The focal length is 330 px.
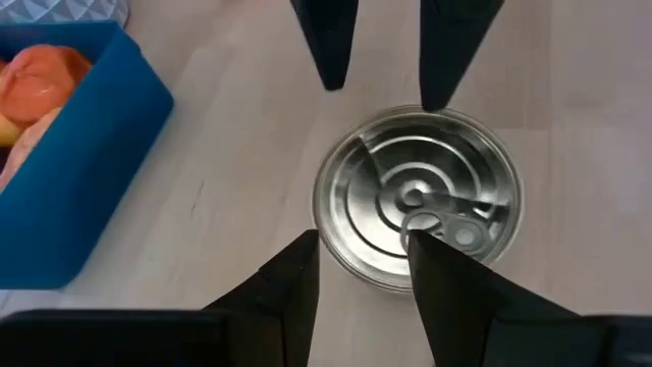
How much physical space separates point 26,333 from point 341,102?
224 mm

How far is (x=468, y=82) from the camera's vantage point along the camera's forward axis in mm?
227

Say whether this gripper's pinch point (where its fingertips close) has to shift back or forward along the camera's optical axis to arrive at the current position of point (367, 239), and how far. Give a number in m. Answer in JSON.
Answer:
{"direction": "forward", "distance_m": 0.040}

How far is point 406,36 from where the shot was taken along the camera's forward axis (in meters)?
0.26

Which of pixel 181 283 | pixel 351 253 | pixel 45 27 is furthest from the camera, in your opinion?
pixel 45 27

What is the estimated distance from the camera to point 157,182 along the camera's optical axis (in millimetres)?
243

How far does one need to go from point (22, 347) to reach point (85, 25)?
282mm

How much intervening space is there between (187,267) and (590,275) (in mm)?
222

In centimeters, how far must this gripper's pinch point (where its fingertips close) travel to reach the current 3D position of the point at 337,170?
5.5

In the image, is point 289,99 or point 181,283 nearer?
point 181,283

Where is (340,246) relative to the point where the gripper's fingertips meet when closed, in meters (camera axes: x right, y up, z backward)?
(-0.005, -0.008, -0.040)

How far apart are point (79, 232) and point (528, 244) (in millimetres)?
272

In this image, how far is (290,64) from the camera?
0.27 meters

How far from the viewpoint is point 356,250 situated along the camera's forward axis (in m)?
0.15

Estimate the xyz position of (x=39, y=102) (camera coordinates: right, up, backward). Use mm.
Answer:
(-205, 59, -231)

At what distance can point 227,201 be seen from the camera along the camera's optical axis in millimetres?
223

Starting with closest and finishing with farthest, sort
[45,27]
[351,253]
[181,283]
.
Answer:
[351,253] < [181,283] < [45,27]

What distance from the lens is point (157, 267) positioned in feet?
0.69

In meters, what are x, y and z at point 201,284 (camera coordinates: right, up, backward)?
(-0.078, -0.060, -0.199)

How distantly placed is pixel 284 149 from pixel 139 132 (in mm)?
112

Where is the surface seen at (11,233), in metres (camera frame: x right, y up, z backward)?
(-0.174, -0.027, -0.179)

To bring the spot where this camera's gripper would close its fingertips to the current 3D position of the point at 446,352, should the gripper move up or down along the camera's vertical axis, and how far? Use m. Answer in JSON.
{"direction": "down", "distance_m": 0.020}

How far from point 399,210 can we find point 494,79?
0.447 ft

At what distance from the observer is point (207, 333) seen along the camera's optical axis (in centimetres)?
3.6

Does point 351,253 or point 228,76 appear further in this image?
point 228,76

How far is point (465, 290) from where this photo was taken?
6.8 centimetres
